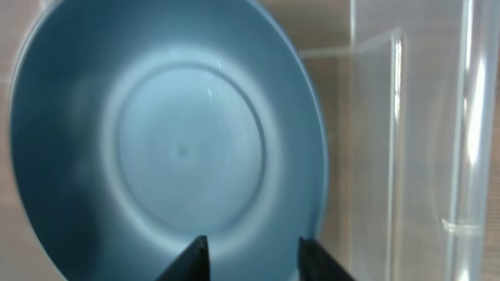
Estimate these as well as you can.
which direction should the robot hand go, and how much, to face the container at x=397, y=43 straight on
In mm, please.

Adjust 89 millimetres right and 53 millimetres up.

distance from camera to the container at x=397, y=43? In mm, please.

190 millimetres or so.

